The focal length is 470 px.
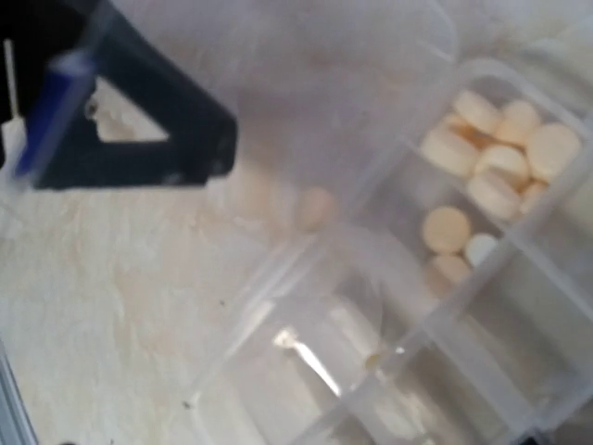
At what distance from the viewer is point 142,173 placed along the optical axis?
0.381 ft

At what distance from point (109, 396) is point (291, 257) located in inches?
4.75

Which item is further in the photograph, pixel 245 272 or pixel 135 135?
pixel 135 135

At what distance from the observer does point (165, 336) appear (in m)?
0.183

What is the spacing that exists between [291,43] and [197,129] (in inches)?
3.17

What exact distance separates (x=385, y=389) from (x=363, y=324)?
19 mm

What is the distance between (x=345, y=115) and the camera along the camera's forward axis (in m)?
0.145

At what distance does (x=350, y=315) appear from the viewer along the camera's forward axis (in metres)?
0.131

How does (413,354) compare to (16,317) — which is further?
(16,317)

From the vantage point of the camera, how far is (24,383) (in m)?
0.270

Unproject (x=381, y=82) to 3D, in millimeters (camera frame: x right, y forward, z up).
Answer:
(27, 139, 42)

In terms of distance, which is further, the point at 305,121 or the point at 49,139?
the point at 305,121

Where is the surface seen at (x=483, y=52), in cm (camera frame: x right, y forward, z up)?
(5.2, 11.9, 4.6)

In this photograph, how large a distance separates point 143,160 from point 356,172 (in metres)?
0.061

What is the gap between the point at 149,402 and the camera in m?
0.182

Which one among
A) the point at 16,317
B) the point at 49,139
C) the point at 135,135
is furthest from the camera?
the point at 16,317

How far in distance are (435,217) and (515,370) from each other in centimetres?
4.2

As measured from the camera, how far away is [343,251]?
137 mm

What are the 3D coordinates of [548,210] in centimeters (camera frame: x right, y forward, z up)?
(5.9, 10.0, 0.3)

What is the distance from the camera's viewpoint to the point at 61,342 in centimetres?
24.2

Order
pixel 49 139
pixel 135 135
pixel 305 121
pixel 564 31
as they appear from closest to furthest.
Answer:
pixel 564 31 → pixel 49 139 → pixel 305 121 → pixel 135 135

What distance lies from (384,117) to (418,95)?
1.2 cm

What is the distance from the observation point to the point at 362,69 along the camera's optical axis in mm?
144
